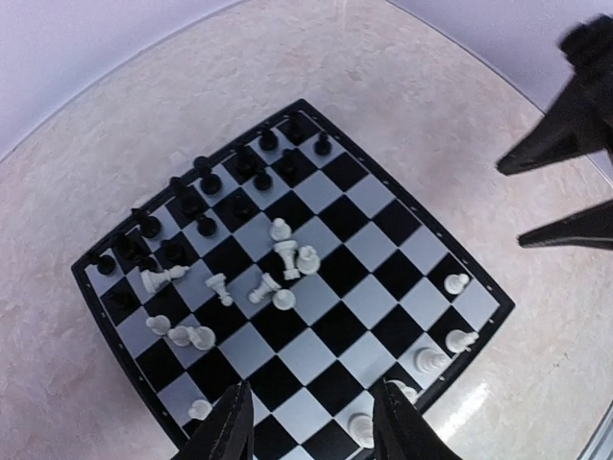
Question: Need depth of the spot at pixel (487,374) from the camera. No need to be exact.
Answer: That's 24 cm.

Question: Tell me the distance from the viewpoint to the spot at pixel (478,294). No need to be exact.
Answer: 25 cm, roughly.

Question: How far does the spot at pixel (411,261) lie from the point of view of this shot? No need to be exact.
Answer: The camera is 26 cm from the spot at pixel (411,261).

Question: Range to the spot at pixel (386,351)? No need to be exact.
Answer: It's about 24 cm away.

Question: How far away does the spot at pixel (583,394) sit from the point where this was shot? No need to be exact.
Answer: Looks like 23 cm.

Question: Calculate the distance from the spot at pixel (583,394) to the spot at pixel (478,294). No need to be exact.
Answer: roughly 17 cm

